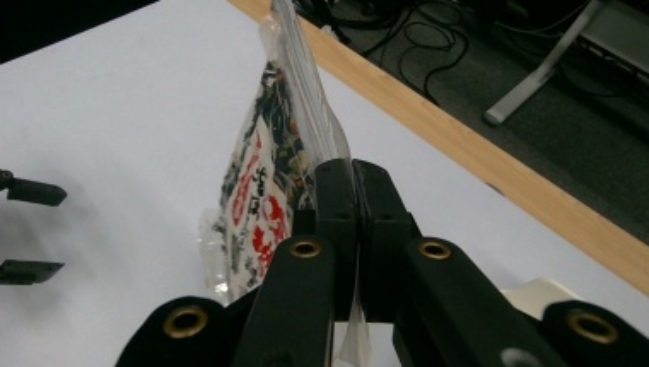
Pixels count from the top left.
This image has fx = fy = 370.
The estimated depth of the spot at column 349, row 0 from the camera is 1631 mm.
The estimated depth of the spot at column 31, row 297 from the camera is 315 mm.
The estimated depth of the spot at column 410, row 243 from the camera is 75 mm.
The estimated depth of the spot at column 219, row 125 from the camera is 432 mm.
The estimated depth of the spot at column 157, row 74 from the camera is 463 mm.
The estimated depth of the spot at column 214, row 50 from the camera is 497 mm.
